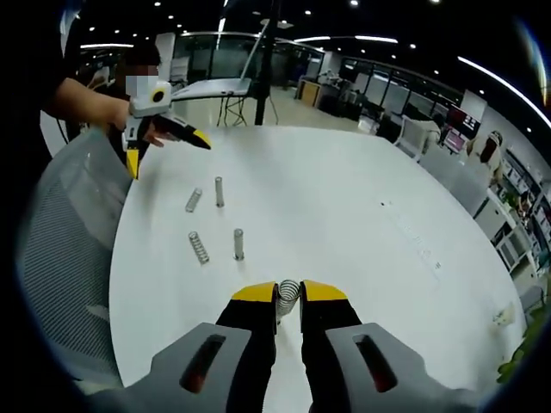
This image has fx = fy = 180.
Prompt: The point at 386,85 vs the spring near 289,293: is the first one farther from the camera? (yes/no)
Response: yes

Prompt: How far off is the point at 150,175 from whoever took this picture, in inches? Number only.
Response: 13.7

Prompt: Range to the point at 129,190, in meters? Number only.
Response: 0.299

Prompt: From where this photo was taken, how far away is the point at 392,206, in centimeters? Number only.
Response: 43.0

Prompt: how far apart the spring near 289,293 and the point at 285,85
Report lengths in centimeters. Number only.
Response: 603.1

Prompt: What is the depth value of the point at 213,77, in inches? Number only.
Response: 161.1

